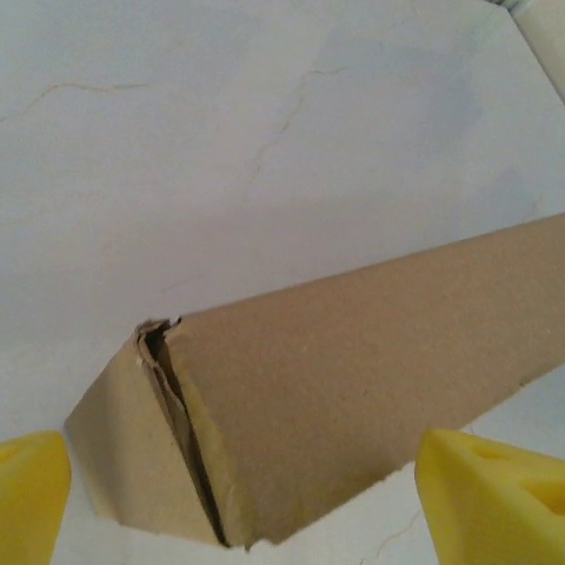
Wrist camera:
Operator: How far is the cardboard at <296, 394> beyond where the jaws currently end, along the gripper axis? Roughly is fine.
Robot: 25 millimeters
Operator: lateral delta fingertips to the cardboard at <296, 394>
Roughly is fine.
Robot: 14 millimeters right
